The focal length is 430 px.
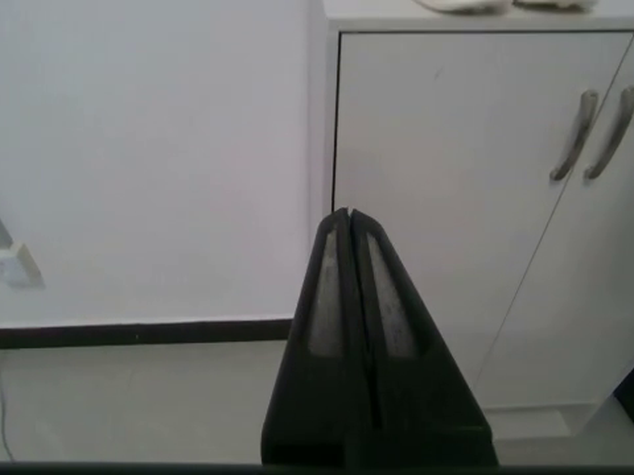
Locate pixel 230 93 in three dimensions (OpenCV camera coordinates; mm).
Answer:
(-116, -192, 571)

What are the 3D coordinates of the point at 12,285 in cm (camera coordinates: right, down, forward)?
(-53.4, 8.4, 74.0)

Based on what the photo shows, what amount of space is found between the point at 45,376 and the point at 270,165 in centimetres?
60.1

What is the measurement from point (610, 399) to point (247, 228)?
0.78m

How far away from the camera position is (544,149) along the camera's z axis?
0.38m

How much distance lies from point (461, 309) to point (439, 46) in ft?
1.02

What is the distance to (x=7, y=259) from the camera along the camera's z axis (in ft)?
2.23

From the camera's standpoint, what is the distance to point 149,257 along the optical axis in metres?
0.73

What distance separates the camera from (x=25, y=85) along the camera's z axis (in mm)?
541

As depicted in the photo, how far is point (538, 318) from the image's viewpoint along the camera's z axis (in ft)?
1.75

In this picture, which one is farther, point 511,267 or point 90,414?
point 90,414

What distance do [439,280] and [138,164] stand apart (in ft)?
1.47

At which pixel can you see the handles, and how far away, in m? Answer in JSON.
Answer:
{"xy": [581, 133], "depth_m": 0.360}

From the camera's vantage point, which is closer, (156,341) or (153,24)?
(153,24)

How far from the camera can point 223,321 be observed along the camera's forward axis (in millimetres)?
840

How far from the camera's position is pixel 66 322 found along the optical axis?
80.9 cm

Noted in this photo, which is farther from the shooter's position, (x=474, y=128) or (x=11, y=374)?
(x=11, y=374)

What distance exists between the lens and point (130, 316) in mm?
814
